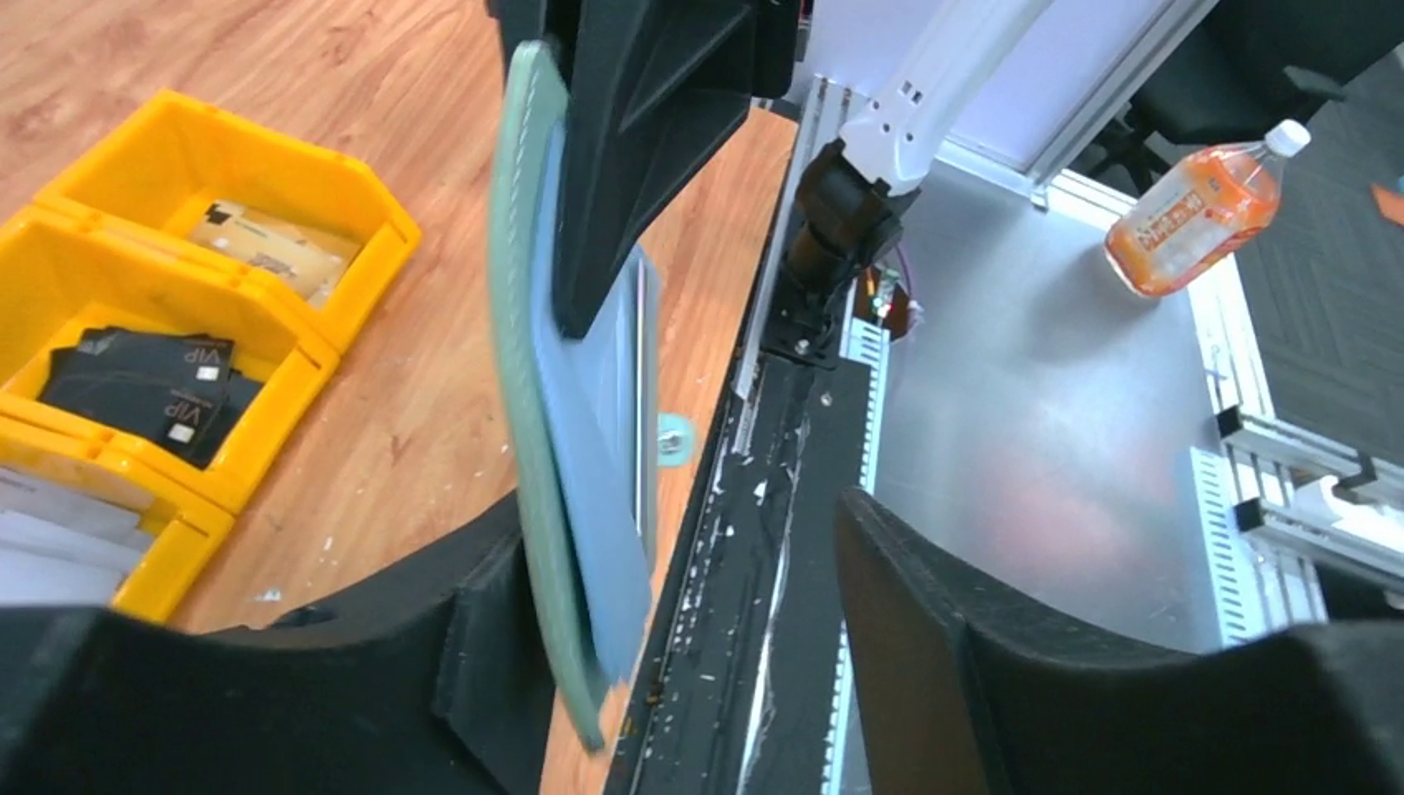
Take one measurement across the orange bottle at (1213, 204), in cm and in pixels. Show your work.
True size ~ 10.4 cm
Opposite edges: (1182, 161), (1243, 244)
Size in the image = sqrt((1243 - 1182)**2 + (244 - 161)**2) = 103 px
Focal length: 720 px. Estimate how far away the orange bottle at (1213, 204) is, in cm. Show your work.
Depth = focal length * true size / size in the image = 720 * 10.4 / 103 = 72.7 cm
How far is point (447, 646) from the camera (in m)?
0.074
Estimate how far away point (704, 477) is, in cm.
54.4
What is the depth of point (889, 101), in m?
0.503
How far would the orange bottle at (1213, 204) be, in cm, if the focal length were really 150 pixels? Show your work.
Depth = focal length * true size / size in the image = 150 * 10.4 / 103 = 15.1 cm
